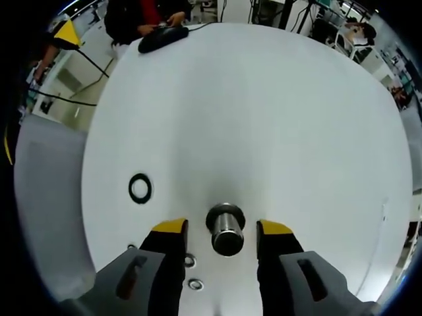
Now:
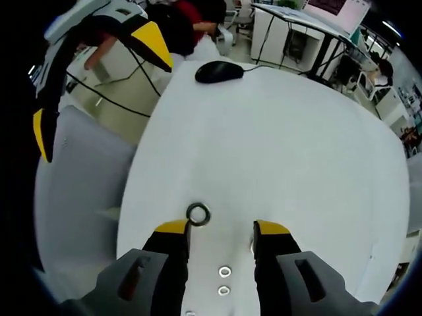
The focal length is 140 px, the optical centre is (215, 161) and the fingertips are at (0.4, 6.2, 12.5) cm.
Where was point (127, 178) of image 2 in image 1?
[82, 170]
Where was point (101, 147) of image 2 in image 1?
[57, 144]
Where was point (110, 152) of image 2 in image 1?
[66, 147]
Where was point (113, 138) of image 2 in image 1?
[69, 132]
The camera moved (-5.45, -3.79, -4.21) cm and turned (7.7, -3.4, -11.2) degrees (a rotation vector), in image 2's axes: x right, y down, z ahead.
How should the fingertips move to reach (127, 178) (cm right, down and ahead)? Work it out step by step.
In image 1: (82, 170)
Lens distortion: too large to triangulate
Depth by eye: about 20.7 cm
Right of the camera: about -15.2 cm
Down from the camera: about 3.0 cm
From the fingertips = (right, down, depth) - fingertips = (-15.2, 3.0, 20.7) - (0.4, 6.2, 12.5) = (-15.6, -3.2, 8.2) cm
Is that point where the fingertips would close? no
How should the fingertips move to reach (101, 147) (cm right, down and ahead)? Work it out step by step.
In image 1: (57, 144)
Lens distortion: too large to triangulate
Depth by eye: about 17.5 cm
Right of the camera: about -19.0 cm
Down from the camera: about -2.3 cm
From the fingertips = (right, down, depth) - fingertips = (-19.0, -2.3, 17.5) - (0.4, 6.2, 12.5) = (-19.4, -8.5, 5.0) cm
Is that point where the fingertips would close? no
